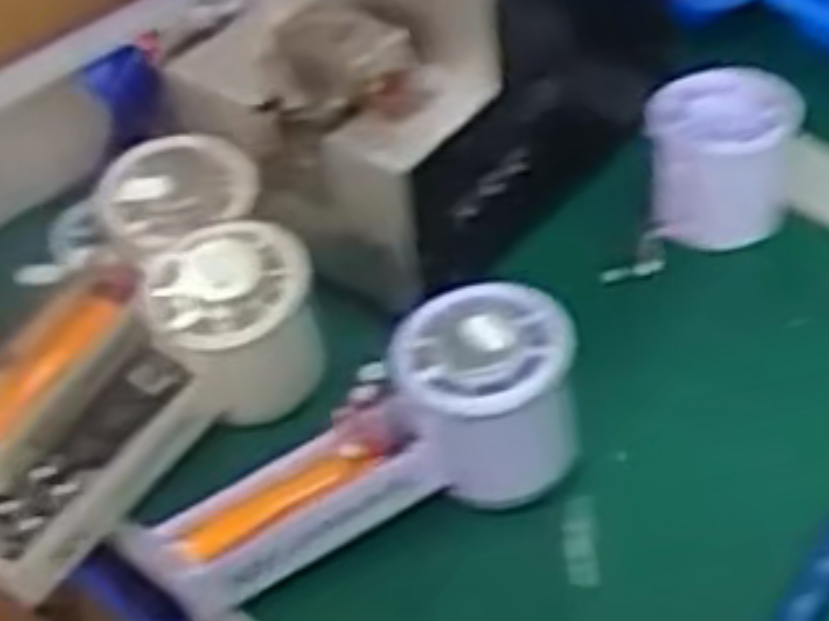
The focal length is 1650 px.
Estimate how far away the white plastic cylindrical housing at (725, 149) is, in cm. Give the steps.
Opposite edges: (724, 67), (724, 253)
Physical size ≈ 7.7 cm
Apparent size = 253 - 67 = 186 px
Distance from the camera = focal length × physical size / apparent size = 1650 × 7.7 / 186 = 68.3 cm
